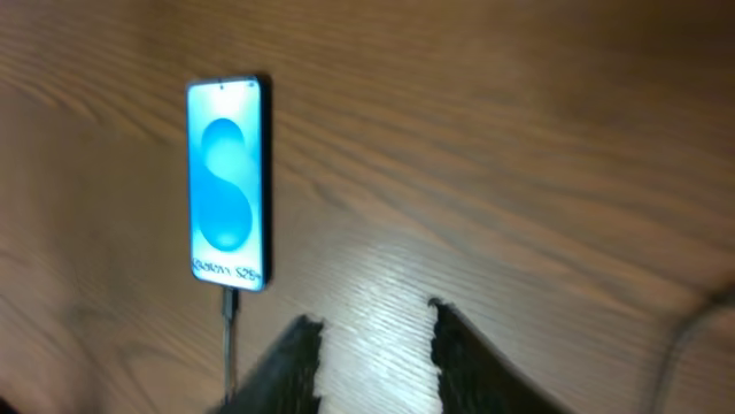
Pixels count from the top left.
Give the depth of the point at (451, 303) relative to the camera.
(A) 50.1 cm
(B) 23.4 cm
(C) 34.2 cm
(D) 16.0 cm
(B)
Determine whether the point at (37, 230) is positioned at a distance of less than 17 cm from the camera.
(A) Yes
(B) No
(B)
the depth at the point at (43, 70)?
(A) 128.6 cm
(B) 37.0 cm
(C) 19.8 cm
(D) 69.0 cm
(B)
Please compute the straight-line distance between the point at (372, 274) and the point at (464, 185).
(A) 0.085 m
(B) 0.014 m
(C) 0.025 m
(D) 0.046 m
(A)
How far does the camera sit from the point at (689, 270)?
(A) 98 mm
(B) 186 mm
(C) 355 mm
(B)
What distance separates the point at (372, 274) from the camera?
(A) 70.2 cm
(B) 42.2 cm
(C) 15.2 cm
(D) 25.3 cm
(D)
